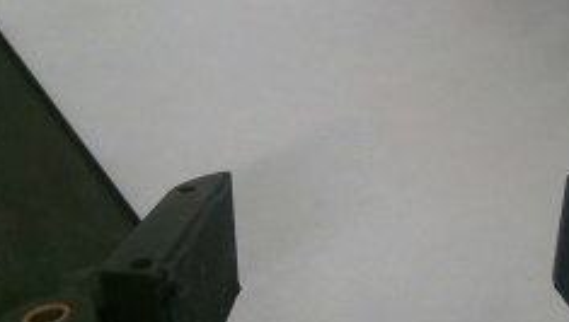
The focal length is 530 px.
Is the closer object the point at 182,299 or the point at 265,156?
the point at 182,299

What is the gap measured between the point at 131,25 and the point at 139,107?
3.2cm

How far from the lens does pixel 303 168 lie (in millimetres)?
183

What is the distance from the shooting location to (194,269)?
8.4 centimetres

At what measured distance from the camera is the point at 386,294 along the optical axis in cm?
17.1

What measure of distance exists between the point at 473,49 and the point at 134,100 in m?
0.16

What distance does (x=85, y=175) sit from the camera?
148 mm

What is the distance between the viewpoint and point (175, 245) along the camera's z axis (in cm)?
8.0

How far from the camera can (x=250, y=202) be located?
17.0 centimetres

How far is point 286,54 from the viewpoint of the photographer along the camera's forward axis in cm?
20.5

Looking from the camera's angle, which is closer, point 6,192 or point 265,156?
point 6,192

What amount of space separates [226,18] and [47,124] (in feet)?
0.26

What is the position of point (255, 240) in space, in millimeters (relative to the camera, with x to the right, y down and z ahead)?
(-9, 25, 164)

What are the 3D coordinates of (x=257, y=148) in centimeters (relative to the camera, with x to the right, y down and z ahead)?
(-0.8, -0.4, 18.1)

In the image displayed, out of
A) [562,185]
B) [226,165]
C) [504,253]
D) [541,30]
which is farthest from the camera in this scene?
[541,30]

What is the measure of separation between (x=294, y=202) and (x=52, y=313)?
10.6cm

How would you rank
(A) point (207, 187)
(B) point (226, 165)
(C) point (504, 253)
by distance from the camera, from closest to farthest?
(A) point (207, 187)
(B) point (226, 165)
(C) point (504, 253)

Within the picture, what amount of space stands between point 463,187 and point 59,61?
0.15 metres

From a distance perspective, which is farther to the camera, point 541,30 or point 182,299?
point 541,30

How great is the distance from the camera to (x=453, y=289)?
0.18 m

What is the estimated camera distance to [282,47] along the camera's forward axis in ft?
0.68

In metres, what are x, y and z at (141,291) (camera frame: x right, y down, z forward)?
(-0.019, 0.018, 0.073)
